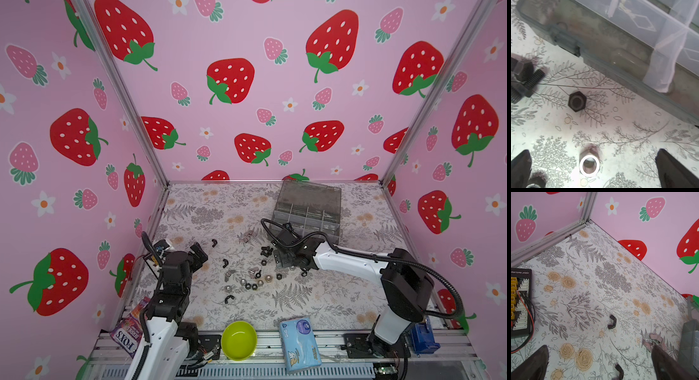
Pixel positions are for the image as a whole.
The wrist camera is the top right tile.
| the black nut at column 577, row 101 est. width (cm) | 2 |
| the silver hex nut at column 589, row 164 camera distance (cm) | 16 |
